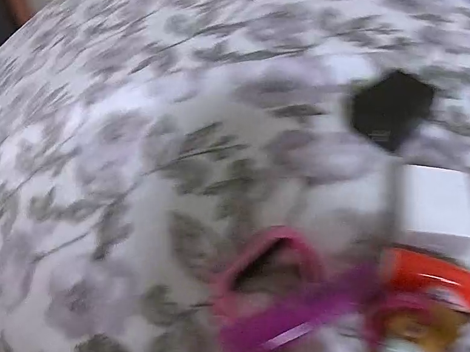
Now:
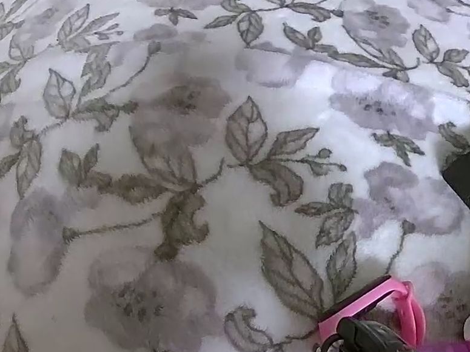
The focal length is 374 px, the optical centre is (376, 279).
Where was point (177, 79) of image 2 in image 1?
[109, 118]
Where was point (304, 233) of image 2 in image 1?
[206, 211]
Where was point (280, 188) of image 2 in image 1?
[187, 178]
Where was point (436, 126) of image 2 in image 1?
[340, 85]
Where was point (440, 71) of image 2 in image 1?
[344, 39]
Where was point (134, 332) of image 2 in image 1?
[78, 323]
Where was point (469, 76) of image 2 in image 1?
[378, 35]
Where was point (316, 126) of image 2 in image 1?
[219, 120]
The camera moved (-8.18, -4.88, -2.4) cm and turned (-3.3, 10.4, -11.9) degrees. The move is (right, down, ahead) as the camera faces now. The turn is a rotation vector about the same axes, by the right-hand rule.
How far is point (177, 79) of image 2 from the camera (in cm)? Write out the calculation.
Match in image 1: (109, 118)
Lens distortion: too large to triangulate
Estimated depth ≈ 19.1 cm
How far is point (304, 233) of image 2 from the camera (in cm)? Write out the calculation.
Match in image 1: (206, 211)
Lens distortion: too large to triangulate
Estimated depth ≈ 20.0 cm
